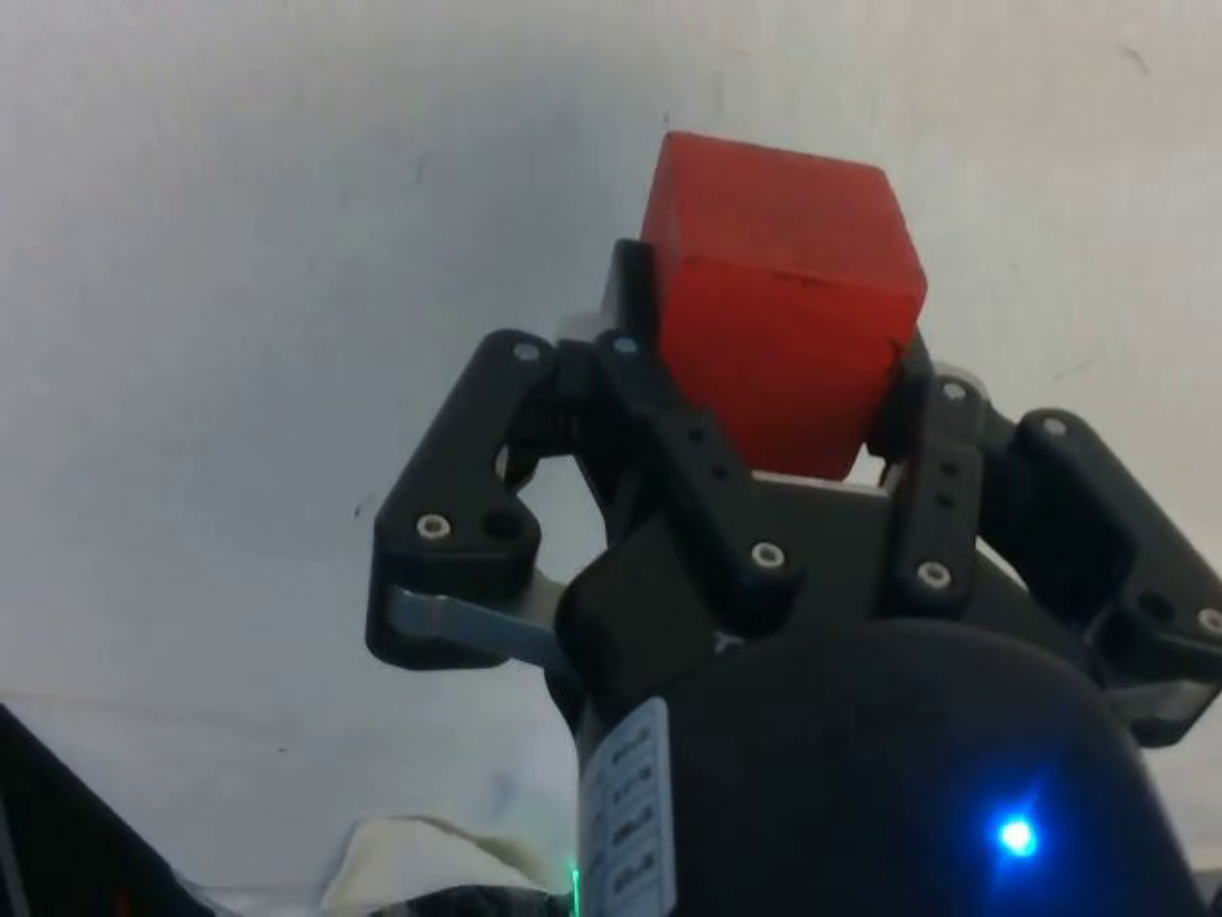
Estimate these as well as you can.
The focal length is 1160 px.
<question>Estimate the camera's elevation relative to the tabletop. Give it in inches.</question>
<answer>13.5 inches</answer>
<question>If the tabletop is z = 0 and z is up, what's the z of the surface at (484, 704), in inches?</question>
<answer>0.0 inches</answer>
